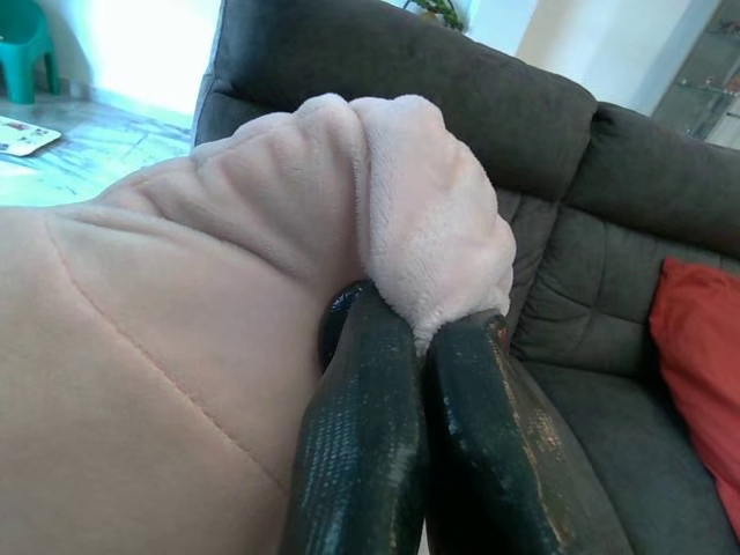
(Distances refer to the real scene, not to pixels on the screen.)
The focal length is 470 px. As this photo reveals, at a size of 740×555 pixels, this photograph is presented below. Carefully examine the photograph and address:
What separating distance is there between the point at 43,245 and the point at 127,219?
1.7cm

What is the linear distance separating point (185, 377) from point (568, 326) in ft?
3.329

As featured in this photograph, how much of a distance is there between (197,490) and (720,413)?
104.3cm

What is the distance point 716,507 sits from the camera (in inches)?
30.14

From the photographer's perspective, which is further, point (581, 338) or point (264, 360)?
point (581, 338)

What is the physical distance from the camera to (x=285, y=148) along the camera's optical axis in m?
0.106

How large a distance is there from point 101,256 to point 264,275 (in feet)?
0.106

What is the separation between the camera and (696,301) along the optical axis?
3.206ft

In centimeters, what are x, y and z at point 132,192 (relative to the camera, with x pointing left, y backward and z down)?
(5.7, -11.0, -1.9)

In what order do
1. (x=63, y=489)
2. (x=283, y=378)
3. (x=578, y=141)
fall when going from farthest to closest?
(x=578, y=141)
(x=283, y=378)
(x=63, y=489)

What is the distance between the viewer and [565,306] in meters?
0.982

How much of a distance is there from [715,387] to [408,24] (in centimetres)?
86.9

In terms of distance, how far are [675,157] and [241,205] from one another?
106.6 centimetres

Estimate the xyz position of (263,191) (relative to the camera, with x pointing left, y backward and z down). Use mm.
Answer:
(25, -105, -18)

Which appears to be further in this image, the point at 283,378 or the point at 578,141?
the point at 578,141

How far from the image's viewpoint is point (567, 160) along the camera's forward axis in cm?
90.3

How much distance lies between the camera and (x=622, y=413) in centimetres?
89.8

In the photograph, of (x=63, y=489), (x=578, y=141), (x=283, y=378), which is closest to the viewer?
(x=63, y=489)

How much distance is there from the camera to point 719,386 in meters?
0.869

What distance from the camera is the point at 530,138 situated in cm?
86.5

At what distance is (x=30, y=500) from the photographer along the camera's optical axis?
69 millimetres

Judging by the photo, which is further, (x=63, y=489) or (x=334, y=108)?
(x=334, y=108)

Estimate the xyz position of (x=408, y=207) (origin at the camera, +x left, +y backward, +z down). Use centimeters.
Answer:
(-0.7, -9.0, -1.2)
